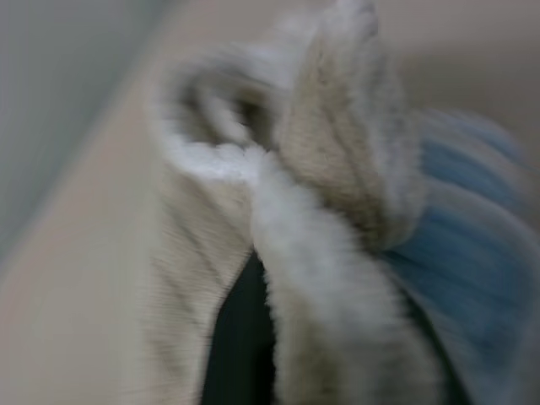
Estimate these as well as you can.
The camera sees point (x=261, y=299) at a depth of 6 cm.
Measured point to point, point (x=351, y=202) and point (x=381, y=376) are 3 cm apart.
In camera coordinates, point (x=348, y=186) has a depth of 6 cm.
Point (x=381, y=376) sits 6 cm from the camera.
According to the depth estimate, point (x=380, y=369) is 6 cm from the camera.
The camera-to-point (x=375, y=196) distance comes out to 6 cm.
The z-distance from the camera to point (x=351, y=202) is 6 cm.
